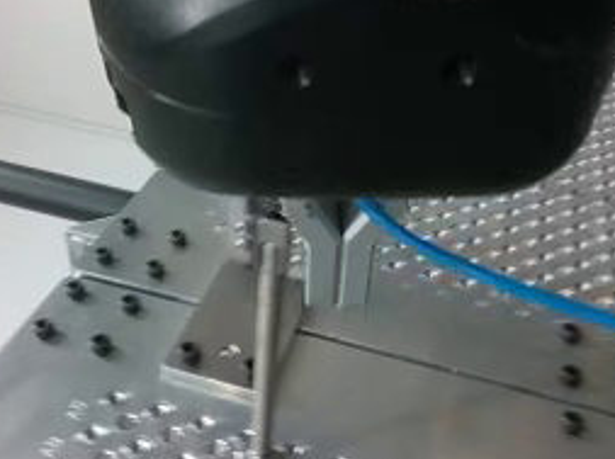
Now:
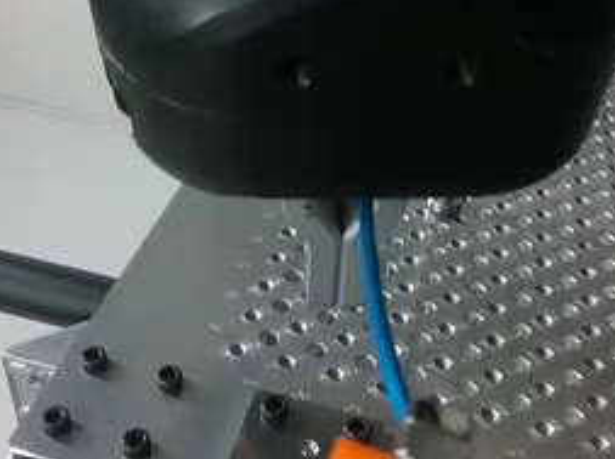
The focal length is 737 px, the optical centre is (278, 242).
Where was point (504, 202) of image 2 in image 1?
hidden
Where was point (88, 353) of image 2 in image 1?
[124, 220]
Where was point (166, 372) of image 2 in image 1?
[175, 233]
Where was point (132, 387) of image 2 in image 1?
[152, 241]
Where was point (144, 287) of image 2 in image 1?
[162, 189]
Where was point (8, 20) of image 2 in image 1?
[51, 42]
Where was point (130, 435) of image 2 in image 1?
[151, 263]
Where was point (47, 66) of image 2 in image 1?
[85, 84]
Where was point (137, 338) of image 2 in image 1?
[156, 216]
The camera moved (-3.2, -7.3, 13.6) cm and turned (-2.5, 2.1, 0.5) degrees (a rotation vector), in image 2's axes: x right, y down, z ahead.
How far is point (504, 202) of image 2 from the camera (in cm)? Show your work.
Match in image 1: hidden, so can't triangulate
Depth by eye ≈ 39.0 cm
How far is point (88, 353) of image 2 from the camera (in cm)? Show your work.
Match in image 1: (124, 220)
Lens distortion: small
Without the rotation = (124, 220) rotated by (2.5, -2.1, -0.5) degrees = (95, 189)
Parallax in y = 189 - 353 = -164 px
Pixels from centre = 189 - 242 = -53 px
Depth = (focal length * move down - pixels from centre * move ahead) / parallax = (737 * (-7.3) - (-53) * 13.6) / (-164) = (-5380.1 - (-720.8)) / (-164) = -4659.3 / (-164) = 28.4 cm
